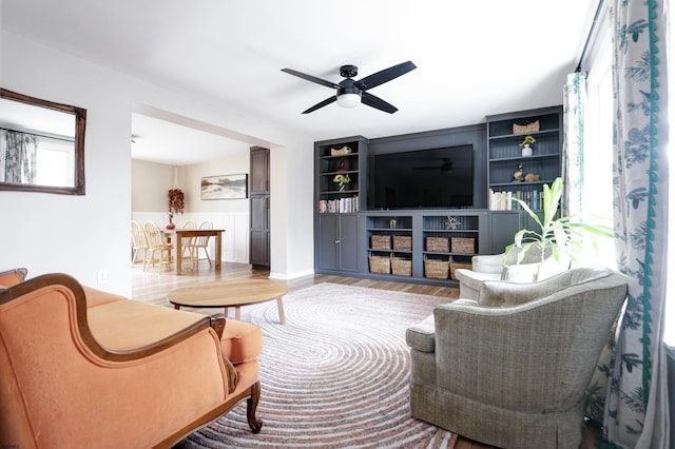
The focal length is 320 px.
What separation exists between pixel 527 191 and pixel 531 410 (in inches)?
147

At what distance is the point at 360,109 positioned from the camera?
4035 mm

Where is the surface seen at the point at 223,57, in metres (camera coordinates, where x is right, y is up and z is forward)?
(-0.98, 1.43, 2.76)

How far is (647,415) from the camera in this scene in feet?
3.76

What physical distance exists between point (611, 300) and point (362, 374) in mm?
1346

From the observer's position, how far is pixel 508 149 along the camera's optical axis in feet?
14.7

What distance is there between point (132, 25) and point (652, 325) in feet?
11.1

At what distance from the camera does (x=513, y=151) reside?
14.6 feet

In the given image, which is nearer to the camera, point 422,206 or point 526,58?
point 526,58

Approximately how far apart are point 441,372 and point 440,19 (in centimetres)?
225

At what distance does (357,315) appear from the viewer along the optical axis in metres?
3.20

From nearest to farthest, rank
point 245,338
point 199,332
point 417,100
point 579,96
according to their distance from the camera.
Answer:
point 199,332 < point 245,338 < point 579,96 < point 417,100

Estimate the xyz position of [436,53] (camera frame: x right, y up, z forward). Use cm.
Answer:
(82, 143, 269)

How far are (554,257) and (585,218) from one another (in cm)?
54

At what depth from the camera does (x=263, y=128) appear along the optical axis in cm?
455

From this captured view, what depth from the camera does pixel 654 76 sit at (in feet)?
3.91

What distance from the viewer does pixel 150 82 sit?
325 cm

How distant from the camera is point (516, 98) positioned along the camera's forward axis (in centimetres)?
370

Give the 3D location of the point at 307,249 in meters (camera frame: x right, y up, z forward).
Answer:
(-0.52, -0.43, 5.61)

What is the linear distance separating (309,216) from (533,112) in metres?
3.59

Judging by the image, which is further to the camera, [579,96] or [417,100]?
[417,100]

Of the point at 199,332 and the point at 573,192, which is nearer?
the point at 199,332

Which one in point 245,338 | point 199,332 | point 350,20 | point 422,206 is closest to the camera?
point 199,332
